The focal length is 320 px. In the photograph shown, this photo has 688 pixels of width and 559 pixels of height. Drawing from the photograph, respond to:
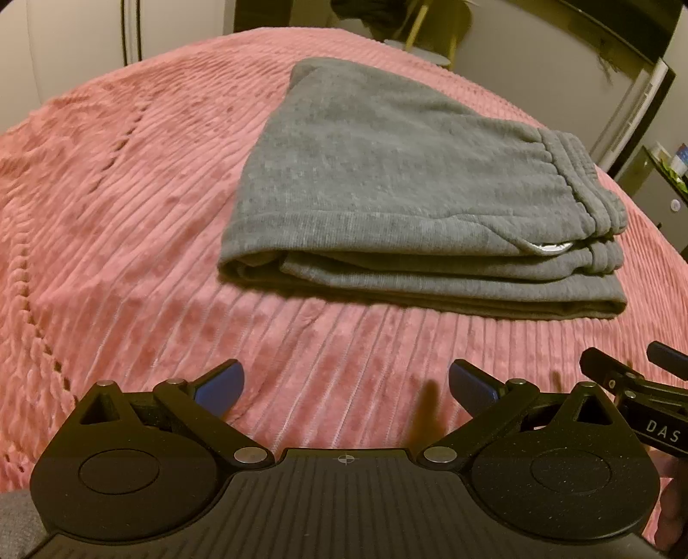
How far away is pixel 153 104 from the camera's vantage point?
0.981 ft

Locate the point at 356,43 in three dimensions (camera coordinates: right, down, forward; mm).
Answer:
(21, -461, 499)

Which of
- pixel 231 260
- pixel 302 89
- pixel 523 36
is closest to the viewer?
pixel 231 260

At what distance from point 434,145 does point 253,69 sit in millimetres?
309

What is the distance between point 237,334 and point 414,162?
17.0cm

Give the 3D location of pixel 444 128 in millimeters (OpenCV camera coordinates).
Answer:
(96, -147, 277)

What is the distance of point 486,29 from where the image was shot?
124.6cm

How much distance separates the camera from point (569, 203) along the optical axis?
23.4cm

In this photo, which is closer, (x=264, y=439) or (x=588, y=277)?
(x=264, y=439)

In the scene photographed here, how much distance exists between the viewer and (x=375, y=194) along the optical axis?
0.19 metres

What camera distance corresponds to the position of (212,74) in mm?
356

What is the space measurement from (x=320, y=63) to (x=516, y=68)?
1700 mm

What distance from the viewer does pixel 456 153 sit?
0.25 m

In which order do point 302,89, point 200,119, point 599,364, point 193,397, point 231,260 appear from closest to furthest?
point 193,397
point 599,364
point 231,260
point 302,89
point 200,119

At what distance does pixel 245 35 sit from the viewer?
463mm

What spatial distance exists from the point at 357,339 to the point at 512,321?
11.9cm

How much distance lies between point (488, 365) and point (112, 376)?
234mm

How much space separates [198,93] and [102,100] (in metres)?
0.15

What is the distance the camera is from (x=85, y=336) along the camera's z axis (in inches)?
5.86

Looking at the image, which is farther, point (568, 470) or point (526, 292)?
point (526, 292)

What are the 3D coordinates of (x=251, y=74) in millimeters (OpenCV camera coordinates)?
(-133, -289, 367)

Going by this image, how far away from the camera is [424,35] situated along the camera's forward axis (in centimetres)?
142.5

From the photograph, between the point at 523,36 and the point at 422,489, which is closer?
the point at 422,489
